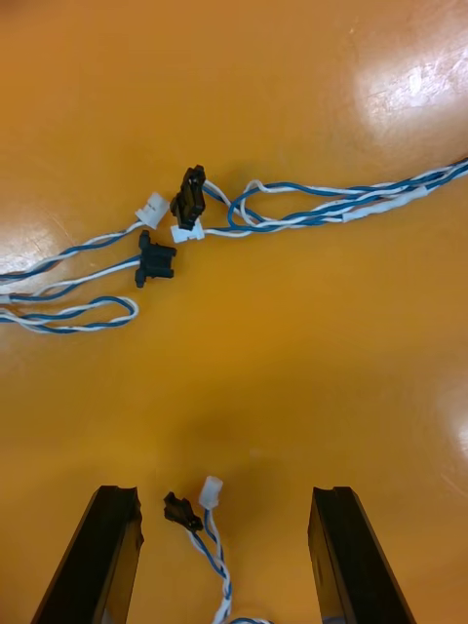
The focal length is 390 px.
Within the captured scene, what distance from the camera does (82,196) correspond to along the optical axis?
106mm

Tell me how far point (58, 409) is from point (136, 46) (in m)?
0.106

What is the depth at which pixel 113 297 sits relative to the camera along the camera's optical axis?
10.8cm

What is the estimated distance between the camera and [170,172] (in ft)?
0.346

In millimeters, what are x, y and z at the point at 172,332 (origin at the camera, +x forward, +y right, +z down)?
(116, -16, 6)

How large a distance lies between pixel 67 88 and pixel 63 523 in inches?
5.32

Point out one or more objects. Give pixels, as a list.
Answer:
- blue-white cable (217,561)

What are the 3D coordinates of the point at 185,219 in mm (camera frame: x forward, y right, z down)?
(92, -10, -22)

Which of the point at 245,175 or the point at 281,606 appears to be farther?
the point at 281,606

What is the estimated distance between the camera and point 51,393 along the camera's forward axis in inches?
4.69

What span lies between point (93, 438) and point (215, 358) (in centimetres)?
4.8

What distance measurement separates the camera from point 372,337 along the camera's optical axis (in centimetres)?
11.8

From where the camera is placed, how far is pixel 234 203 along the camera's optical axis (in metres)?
0.103

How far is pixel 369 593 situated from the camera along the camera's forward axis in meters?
0.072

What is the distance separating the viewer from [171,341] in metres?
0.116

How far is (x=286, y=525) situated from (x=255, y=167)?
4.63 inches

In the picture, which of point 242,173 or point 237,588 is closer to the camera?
point 242,173

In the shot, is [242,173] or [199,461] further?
[199,461]
